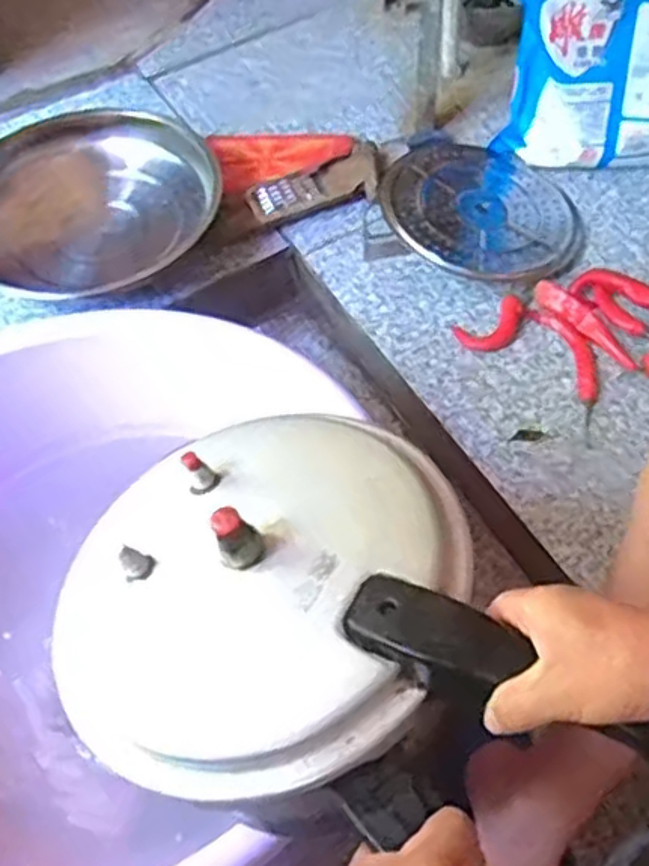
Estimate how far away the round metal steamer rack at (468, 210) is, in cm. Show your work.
Opposite edges: (378, 185), (583, 243)
Real size ≈ 27.3 cm
Size in the image = √((583 - 378)² + (243 - 185)²) = 213 px
Focal length ≈ 850 px
Depth = focal length · real size / size in the image = 850 · 27.3 / 213 = 108.9 cm
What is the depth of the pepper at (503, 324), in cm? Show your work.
Opposite edges: (459, 343), (525, 305)
Real size ≈ 9.1 cm
Size in the image = √((525 - 459)² + (343 - 305)²) = 76 px
Depth = focal length · real size / size in the image = 850 · 9.1 / 76 = 101.8 cm
